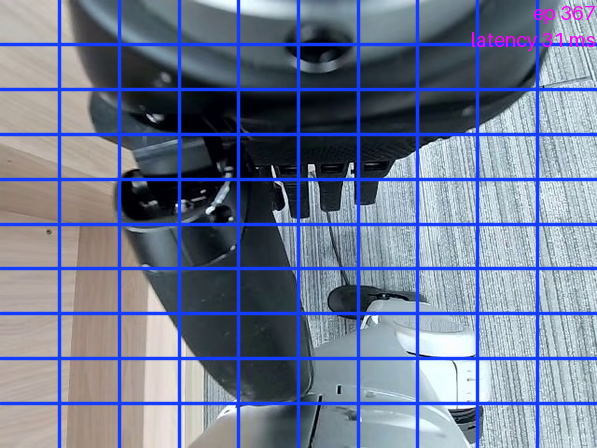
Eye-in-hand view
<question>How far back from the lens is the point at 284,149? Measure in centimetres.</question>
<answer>7.0 cm.</answer>
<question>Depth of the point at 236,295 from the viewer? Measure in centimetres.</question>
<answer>6.6 cm.</answer>
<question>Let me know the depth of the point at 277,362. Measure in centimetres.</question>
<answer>8.0 cm.</answer>
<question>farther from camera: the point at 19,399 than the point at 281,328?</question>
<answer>Yes.</answer>
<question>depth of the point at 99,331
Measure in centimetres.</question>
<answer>65.2 cm.</answer>
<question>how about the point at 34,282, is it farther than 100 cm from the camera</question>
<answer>No.</answer>
